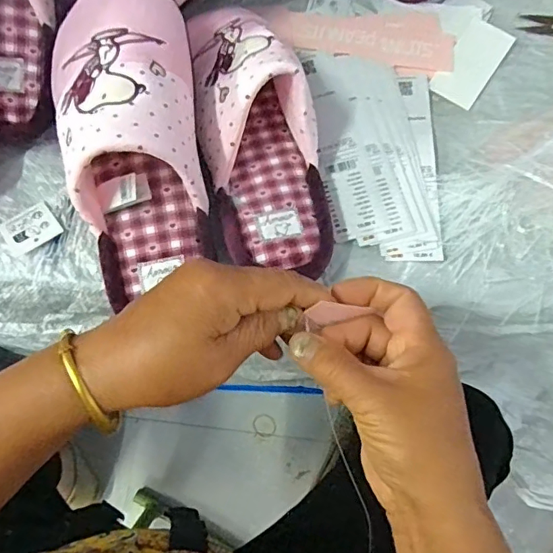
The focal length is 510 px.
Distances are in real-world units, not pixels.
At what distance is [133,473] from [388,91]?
685 mm

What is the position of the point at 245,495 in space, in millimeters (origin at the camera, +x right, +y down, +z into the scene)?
(-51, 361, 829)

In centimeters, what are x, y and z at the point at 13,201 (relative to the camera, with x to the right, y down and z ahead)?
(-21.5, -6.1, 40.8)

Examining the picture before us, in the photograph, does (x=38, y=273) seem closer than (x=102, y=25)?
No

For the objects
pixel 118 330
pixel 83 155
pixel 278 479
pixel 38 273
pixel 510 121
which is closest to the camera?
pixel 118 330

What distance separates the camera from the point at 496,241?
40.6 centimetres

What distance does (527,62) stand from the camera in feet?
1.590

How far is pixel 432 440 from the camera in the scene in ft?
0.830

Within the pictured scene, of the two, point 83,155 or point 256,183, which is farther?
point 256,183

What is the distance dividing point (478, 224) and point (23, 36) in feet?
1.287

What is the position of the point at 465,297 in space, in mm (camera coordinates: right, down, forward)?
(148, 17, 399)

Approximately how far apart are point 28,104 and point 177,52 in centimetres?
14.3

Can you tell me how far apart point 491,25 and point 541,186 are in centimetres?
18.7

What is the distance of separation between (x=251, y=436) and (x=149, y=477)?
177mm

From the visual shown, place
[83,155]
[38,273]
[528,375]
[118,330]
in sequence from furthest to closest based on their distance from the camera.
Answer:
[528,375]
[38,273]
[83,155]
[118,330]

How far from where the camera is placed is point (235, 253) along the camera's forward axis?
37.2 cm

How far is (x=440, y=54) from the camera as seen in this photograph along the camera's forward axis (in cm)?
47.9

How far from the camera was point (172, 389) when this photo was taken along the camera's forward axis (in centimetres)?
25.8

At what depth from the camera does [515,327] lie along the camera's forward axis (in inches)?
16.59

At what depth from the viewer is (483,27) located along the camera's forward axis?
0.488 metres

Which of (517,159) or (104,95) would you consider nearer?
(104,95)

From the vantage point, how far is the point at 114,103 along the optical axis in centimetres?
32.0

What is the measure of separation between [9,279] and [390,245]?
11.81 inches
